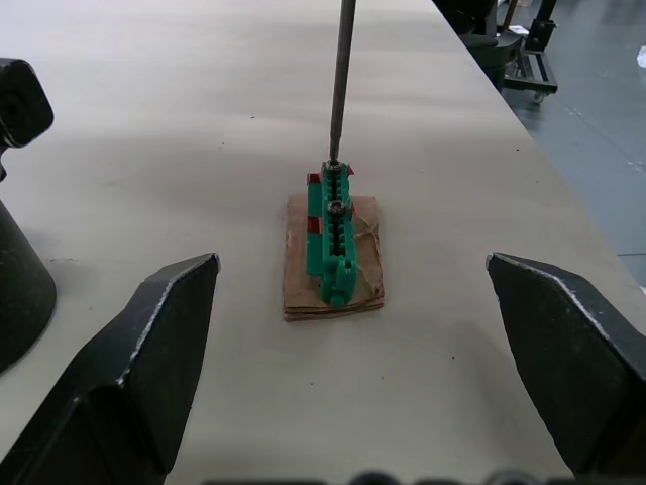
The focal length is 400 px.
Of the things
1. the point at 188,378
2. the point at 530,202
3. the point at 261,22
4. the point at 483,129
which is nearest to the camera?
the point at 188,378

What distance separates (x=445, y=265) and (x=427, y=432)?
51mm

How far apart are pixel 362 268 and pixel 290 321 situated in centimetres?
2.5

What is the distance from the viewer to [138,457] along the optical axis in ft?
0.201

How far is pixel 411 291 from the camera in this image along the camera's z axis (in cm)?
11.2

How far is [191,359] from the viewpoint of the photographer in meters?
0.081

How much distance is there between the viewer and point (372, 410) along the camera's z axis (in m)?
0.088

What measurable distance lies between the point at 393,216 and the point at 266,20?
246 mm

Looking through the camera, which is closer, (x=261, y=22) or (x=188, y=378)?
(x=188, y=378)

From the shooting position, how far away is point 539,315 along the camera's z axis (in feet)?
0.257

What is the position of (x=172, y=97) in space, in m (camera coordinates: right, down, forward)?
(-0.077, -0.073, 0.204)

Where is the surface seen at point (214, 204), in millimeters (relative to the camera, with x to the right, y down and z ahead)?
(-38, -13, 140)

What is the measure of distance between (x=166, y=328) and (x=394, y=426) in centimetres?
5.2

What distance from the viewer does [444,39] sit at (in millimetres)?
281

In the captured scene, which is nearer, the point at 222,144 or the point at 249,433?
the point at 249,433

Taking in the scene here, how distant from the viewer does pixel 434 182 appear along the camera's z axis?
0.495 ft

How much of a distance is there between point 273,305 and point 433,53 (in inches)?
8.86

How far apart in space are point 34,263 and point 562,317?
0.392 feet

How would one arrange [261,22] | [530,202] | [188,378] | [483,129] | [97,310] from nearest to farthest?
[188,378]
[97,310]
[530,202]
[483,129]
[261,22]

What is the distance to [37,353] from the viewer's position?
97 mm

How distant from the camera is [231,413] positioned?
0.086m

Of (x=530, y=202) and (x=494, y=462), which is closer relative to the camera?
(x=494, y=462)

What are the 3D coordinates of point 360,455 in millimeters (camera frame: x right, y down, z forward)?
(8, 44, 81)
